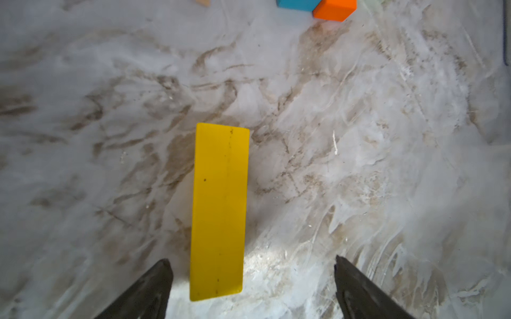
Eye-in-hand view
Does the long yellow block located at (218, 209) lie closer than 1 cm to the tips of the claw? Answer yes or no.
No
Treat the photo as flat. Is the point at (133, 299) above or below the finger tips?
Below
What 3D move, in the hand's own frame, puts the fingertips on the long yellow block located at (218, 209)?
1.8 cm to the left, 2.4 cm up and 1.5 cm forward
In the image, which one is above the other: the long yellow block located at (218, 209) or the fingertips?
The long yellow block located at (218, 209)
